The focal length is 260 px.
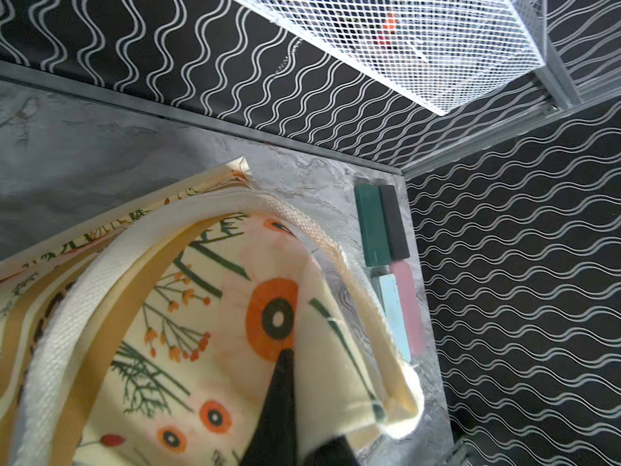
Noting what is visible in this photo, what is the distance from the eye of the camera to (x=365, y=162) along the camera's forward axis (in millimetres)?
749

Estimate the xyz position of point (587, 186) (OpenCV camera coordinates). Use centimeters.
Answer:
(58.8, -9.3, 57.0)

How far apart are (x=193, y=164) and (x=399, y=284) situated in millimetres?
562

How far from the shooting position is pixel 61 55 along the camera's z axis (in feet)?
1.078

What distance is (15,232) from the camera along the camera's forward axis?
28.6 cm

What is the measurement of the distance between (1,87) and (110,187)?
0.501 feet

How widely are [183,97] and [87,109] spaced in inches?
5.40

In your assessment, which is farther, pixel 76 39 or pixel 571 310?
pixel 571 310

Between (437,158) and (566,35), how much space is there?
384 mm

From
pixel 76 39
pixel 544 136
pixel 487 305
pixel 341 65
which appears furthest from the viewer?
pixel 487 305

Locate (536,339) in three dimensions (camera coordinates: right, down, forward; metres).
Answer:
(0.523, 0.231, 0.632)

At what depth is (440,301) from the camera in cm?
81.1

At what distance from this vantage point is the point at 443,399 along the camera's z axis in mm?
742

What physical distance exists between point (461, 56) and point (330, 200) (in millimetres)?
386

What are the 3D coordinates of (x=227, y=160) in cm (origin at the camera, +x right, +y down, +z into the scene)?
(-15.1, -12.3, 46.2)

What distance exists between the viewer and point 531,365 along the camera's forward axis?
63.8cm

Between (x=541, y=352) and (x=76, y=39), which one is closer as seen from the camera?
(x=76, y=39)

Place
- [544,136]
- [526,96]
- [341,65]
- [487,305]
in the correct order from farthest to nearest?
[487,305] > [544,136] > [526,96] > [341,65]

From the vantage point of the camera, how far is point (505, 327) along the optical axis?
0.679m

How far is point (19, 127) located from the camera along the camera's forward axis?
0.300 m

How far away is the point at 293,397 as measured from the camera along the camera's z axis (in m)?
0.072

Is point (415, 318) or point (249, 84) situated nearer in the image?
point (249, 84)

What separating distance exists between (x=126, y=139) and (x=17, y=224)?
0.159 meters
